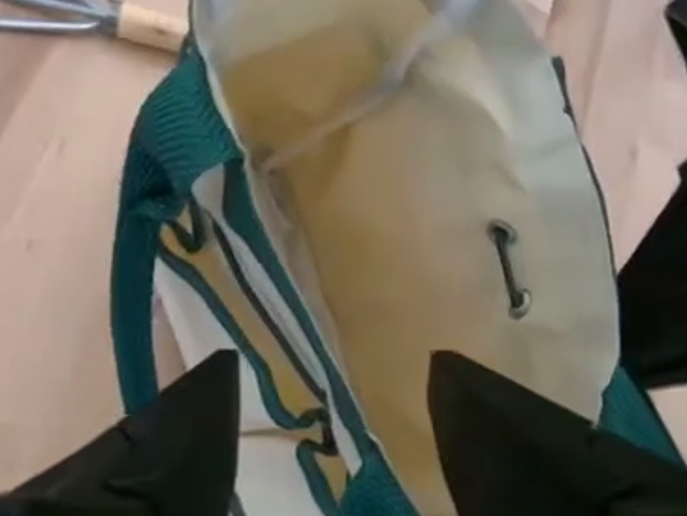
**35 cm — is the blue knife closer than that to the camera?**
not in frame

**Locate the fork and estimate the distance from the camera (centimeters).**
column 63, row 6, 27.2 cm

